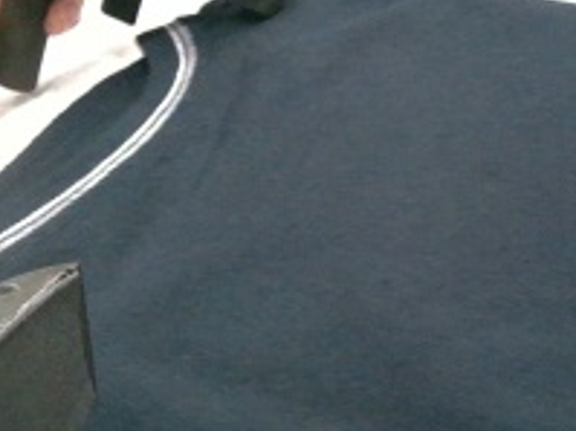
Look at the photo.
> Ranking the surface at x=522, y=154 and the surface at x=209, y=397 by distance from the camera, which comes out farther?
the surface at x=522, y=154
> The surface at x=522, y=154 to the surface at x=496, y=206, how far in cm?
2.7 centimeters
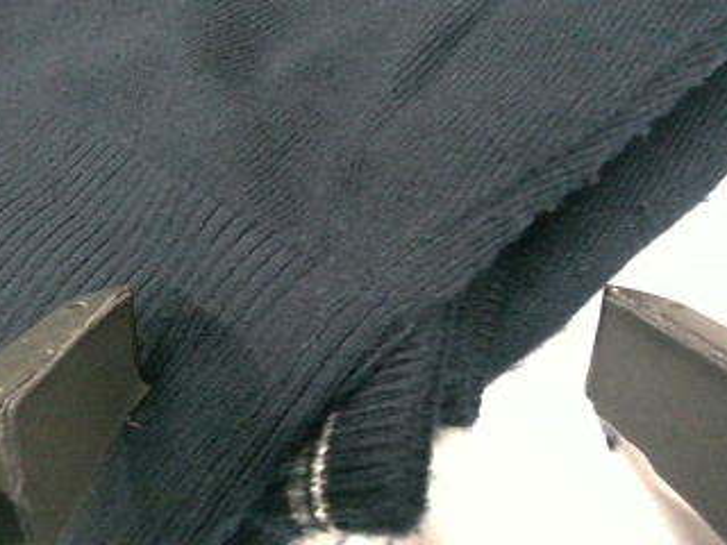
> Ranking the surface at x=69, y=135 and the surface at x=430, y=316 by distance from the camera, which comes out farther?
the surface at x=69, y=135
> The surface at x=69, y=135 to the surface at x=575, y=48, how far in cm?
12.2 centimeters
